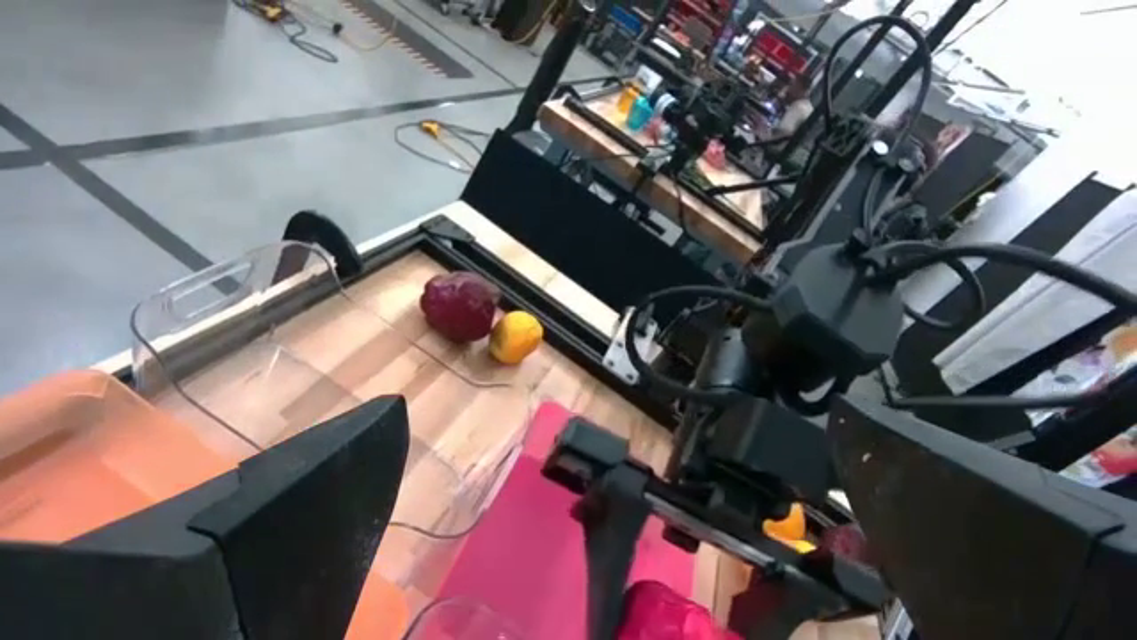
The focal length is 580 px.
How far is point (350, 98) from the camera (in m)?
3.052
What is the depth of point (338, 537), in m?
0.081
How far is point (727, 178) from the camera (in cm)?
209.2
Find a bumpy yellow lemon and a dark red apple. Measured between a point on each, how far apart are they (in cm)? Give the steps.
Bumpy yellow lemon: pixel (516, 336), depth ≈ 65.3 cm
Dark red apple: pixel (459, 299), depth ≈ 62.9 cm
Offset in the image plane ≈ 7.3 cm
Depth offset = 65.3 - 62.9 = 2.4 cm
Total distance = √(offset in the image plane² + depth offset²) = √(7.3² + 2.4²) = 7.7 cm
